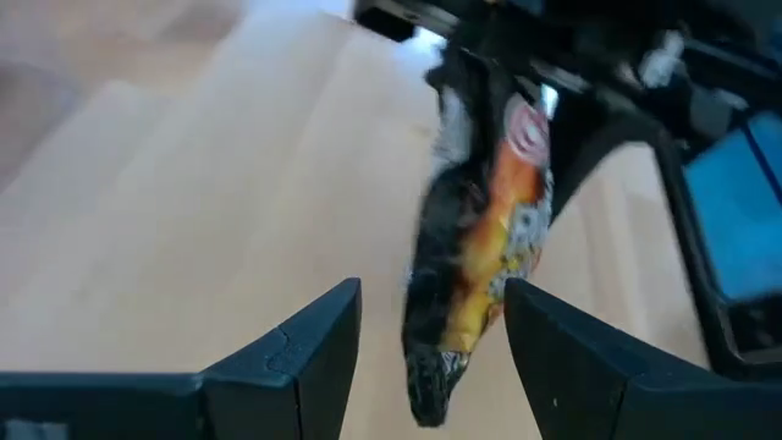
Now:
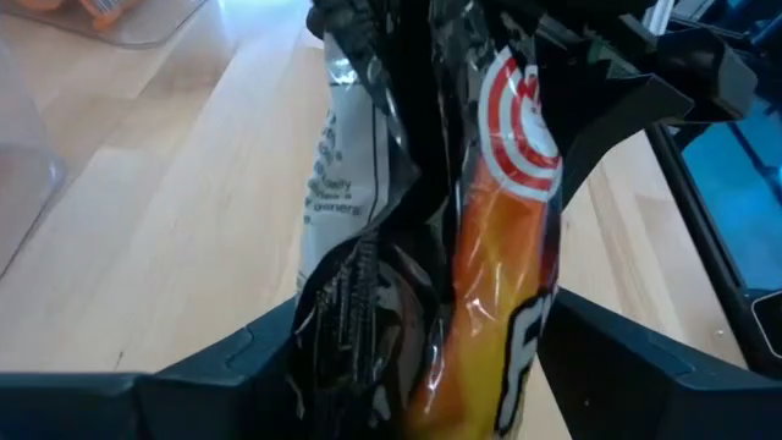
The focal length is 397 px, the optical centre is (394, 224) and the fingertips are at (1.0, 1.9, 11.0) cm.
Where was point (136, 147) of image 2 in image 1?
[144, 84]
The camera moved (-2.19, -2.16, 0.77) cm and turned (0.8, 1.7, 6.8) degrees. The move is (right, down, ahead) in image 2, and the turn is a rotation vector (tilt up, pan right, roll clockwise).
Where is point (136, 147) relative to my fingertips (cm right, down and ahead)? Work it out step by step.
Same point in image 1: (144, 84)
Lens distortion: small
With the camera's turn undone = (144, 84) rotated by (-0.8, -1.7, -6.8) degrees = (114, 119)
Parallax in y = 119 - 147 = -28 px
Pixels from centre = 119 - 224 = -105 px
Depth = (focal length * move down - pixels from centre * move ahead) / parallax = (397 * (-2.16) - (-105) * 0.77) / (-28) = (-857.52 - (-80.85)) / (-28) = -776.67 / (-28) = 27.7 cm
Right of the camera ~ -18.2 cm
Down from the camera ~ -5.5 cm
Offset = (right, down, depth) - fingertips = (-18.2, -5.5, 27.7) - (1.0, 1.9, 11.0) = (-19.2, -7.4, 16.7) cm
Between the fingers? no
